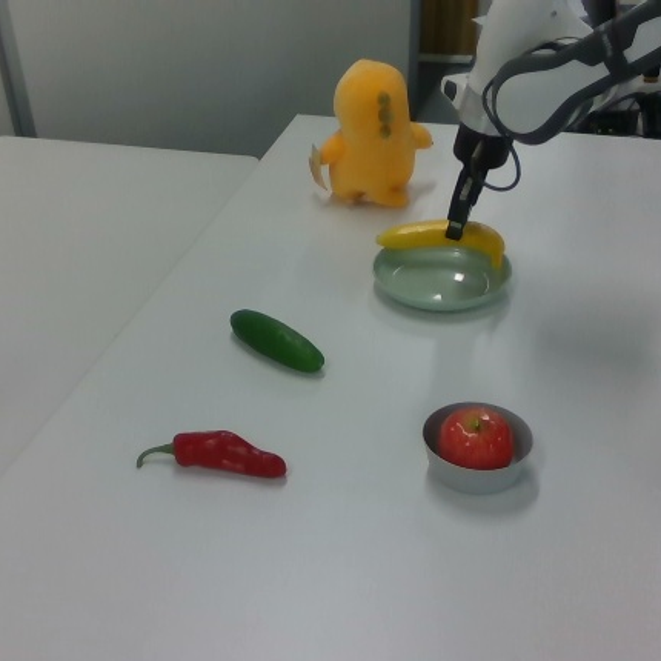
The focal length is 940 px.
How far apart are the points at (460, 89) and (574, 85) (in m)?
0.229
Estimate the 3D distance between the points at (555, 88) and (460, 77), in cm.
24.3
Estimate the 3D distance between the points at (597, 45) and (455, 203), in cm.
31.9
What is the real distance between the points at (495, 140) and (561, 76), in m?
0.207
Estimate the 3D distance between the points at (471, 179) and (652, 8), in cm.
35.7
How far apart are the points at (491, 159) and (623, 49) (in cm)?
28.2
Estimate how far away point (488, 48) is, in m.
1.157
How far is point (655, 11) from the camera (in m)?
0.952
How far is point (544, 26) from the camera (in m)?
1.117
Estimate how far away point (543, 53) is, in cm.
107.6
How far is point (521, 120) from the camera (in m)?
1.073
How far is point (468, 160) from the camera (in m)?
1.261
